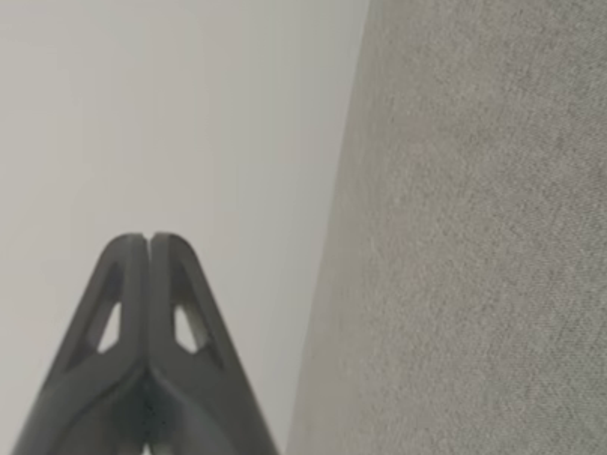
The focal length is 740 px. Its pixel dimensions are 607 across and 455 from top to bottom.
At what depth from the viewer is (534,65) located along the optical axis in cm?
23.5

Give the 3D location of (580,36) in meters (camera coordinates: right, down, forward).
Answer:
(0.073, -0.052, 0.214)

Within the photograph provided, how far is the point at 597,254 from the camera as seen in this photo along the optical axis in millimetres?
213

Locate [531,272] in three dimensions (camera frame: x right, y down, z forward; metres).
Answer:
(0.065, 0.012, 0.244)

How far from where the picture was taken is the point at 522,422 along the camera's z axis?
0.25m

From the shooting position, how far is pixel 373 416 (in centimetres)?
38.5

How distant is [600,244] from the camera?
8.39 inches

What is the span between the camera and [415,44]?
0.32 metres

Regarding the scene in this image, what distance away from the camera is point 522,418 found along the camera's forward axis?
0.25 m

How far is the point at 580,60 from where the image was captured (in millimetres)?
214

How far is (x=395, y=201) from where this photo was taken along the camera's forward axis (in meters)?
0.35
